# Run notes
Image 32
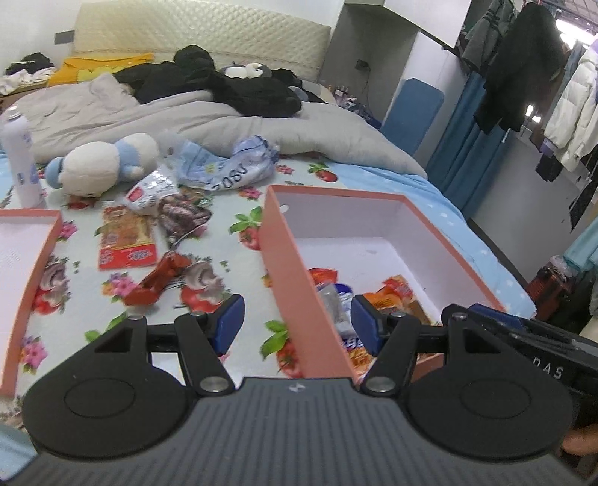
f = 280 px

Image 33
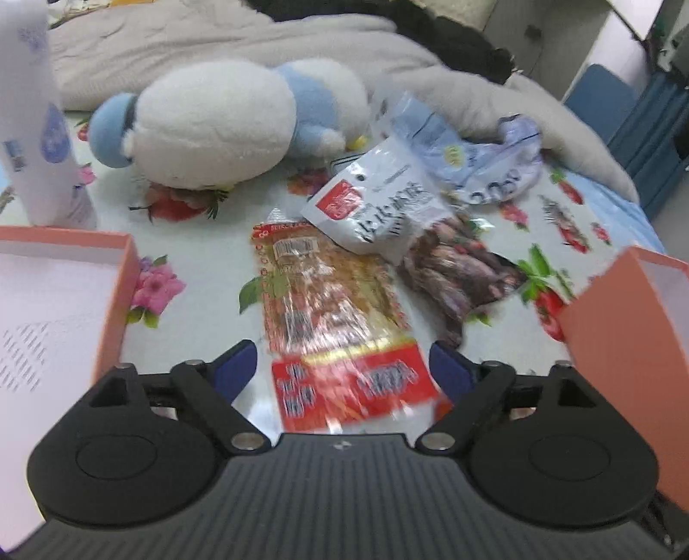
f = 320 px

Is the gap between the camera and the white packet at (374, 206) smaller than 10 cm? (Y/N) N
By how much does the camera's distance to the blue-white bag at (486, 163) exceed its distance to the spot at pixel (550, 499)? 29.9 cm
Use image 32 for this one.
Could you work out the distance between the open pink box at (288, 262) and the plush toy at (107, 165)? 39.2 cm
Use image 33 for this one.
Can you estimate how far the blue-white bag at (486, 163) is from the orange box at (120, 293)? 37.6 cm
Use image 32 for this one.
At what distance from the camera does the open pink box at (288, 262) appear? 37.1 cm
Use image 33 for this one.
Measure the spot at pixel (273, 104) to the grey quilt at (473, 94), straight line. 37.5 cm
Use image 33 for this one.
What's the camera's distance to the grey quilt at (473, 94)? 43.0 cm
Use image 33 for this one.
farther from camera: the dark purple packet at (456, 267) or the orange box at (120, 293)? The dark purple packet
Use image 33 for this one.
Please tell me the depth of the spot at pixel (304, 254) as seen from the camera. 24.0 cm
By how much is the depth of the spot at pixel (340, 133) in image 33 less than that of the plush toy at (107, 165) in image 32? 15.9 cm
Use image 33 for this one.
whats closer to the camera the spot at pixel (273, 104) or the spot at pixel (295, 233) The spot at pixel (273, 104)
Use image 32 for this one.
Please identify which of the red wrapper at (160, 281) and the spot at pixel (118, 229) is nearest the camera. The red wrapper at (160, 281)
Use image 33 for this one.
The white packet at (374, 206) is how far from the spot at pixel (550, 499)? 23.3 cm
